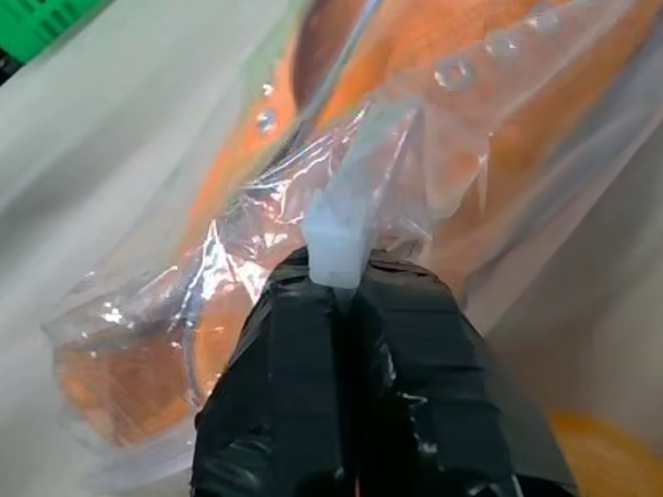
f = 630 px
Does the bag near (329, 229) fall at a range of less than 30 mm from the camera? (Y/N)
N.
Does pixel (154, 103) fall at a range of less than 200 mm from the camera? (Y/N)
N.
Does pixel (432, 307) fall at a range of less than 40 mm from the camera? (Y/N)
N.
